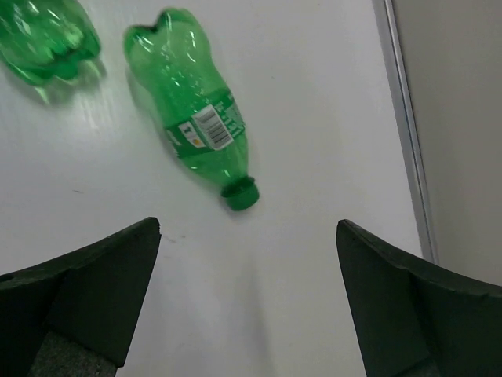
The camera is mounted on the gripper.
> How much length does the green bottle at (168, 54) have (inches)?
About 6.0 in
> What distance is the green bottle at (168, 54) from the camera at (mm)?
About 209 mm
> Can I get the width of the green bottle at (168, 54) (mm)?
About 56 mm
